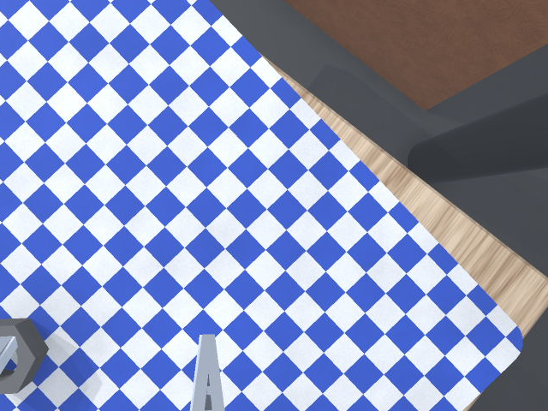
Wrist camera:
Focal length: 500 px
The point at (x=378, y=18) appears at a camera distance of 82.8 centimetres.
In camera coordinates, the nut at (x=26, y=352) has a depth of 23.1 centimetres.
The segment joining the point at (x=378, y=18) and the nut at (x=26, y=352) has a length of 76.0 centimetres.
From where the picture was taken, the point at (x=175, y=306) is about 25.3 centimetres away.
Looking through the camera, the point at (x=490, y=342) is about 26.2 centimetres away.
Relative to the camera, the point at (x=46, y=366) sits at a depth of 24.8 centimetres.
